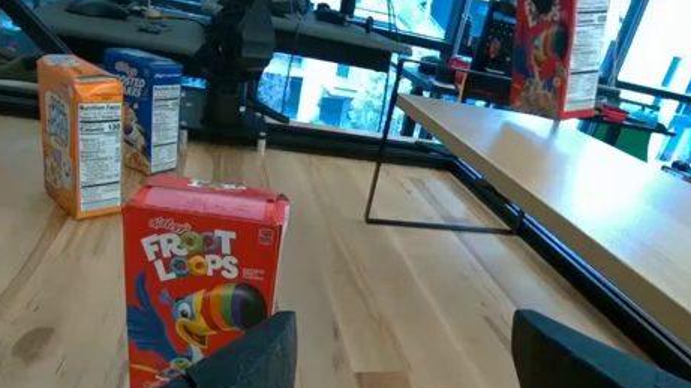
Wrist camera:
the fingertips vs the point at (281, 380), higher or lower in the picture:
Higher
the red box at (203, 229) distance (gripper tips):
5.8 inches
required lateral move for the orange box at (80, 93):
Left
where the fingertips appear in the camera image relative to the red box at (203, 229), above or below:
Below
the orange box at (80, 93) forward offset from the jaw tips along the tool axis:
12.0 inches
